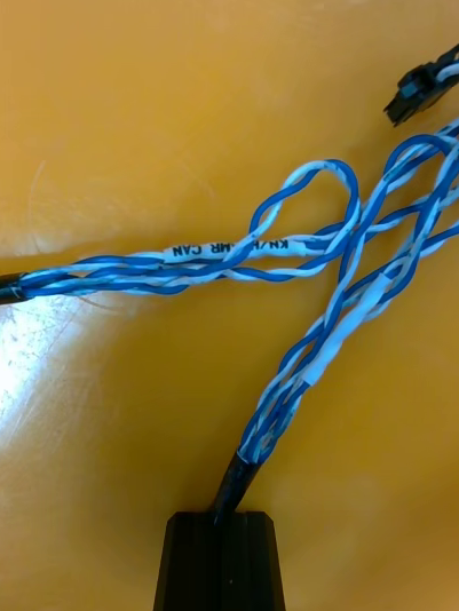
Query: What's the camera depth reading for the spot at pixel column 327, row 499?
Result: About 0.097 metres.
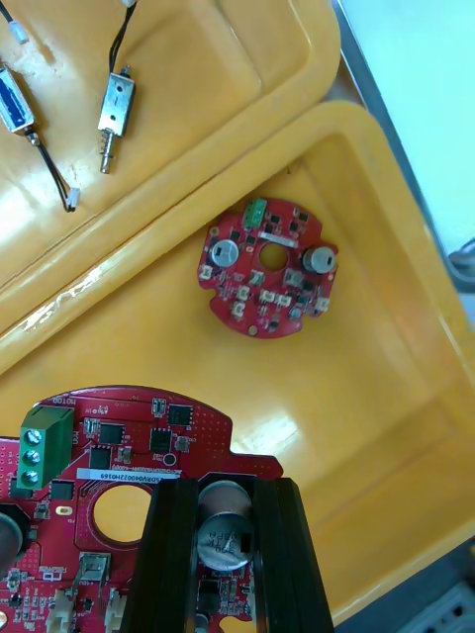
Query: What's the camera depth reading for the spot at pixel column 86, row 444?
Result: About 0.114 metres.
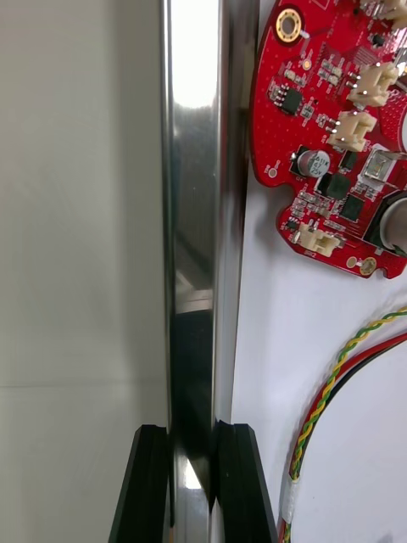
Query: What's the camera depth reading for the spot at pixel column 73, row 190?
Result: About 0.125 metres.
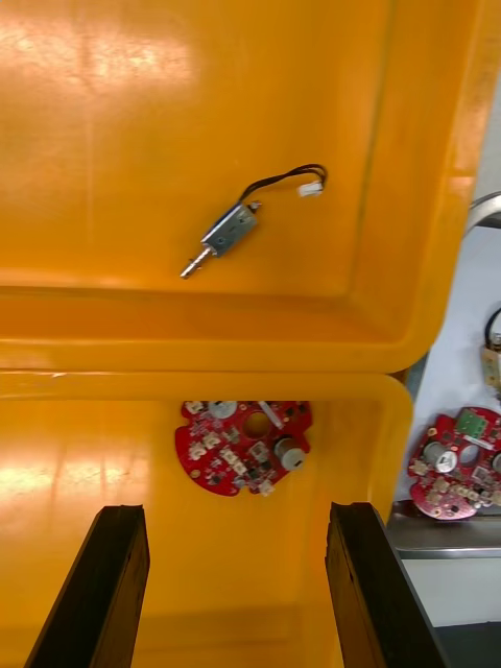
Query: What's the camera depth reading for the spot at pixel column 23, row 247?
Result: About 0.223 metres.
